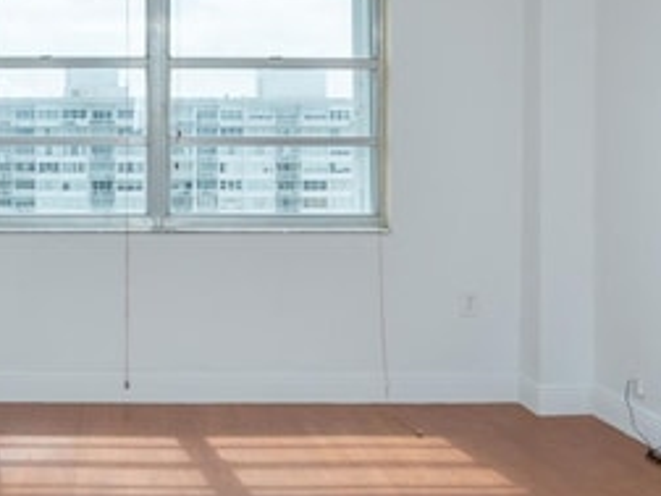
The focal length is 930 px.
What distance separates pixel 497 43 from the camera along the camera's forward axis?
15.0ft

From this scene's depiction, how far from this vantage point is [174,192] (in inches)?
178

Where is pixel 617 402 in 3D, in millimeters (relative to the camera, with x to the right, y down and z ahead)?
(1228, 660, 4358)

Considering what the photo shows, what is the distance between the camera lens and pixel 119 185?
4469 millimetres

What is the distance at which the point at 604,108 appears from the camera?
4.39 m

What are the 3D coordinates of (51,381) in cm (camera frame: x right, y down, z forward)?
(-134, 64, 435)

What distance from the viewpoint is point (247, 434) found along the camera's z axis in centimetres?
405

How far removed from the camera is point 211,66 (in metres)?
4.47

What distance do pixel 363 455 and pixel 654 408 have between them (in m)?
1.22

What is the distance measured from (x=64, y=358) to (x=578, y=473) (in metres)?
2.29

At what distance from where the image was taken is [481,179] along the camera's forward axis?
465cm

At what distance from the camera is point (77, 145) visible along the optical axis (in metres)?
4.40

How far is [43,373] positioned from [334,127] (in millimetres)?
1861

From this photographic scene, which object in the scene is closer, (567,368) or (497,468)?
(497,468)

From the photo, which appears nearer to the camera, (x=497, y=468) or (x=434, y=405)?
(x=497, y=468)

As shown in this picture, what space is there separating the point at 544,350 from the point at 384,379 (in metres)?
0.75

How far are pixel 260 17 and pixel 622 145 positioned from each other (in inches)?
69.2

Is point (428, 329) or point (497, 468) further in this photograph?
point (428, 329)

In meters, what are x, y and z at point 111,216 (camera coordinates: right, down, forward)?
(-1.08, -0.15, 4.47)

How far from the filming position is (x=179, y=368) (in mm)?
4462

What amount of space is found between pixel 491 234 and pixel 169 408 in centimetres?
177
